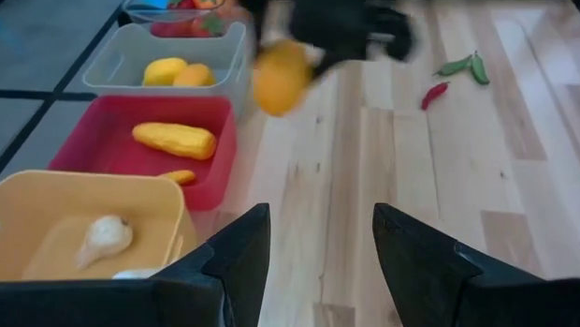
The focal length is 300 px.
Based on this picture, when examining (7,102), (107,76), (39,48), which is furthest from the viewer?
(39,48)

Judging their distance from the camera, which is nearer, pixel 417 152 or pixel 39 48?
pixel 417 152

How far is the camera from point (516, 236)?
1.008 feet

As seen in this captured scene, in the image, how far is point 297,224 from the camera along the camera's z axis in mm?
336

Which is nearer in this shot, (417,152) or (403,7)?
(417,152)

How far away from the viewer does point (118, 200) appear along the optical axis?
32.6 cm

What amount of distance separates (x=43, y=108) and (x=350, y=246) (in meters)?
2.082

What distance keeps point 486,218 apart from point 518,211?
37 mm

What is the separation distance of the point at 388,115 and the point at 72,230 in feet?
1.370

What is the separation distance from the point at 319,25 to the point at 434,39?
1.296ft

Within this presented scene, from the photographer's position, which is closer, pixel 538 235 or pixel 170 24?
pixel 538 235

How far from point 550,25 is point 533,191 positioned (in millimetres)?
344

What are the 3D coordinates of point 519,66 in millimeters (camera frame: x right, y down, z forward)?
(344, -145, 447)

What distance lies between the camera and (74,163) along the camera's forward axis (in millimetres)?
356

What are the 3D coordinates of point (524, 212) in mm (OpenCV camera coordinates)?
(254, 53, 321)

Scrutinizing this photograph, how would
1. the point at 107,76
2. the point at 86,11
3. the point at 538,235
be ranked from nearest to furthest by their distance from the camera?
the point at 538,235 < the point at 107,76 < the point at 86,11

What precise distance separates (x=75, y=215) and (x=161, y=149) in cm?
12.3

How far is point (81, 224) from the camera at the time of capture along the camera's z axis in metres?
0.353

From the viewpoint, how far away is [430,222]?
1.064 feet

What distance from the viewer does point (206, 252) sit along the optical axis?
70 millimetres

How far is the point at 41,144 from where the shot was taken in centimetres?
156.8

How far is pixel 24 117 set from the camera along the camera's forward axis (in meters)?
1.705

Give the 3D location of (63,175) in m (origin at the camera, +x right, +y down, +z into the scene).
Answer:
(-0.225, 0.012, 0.301)
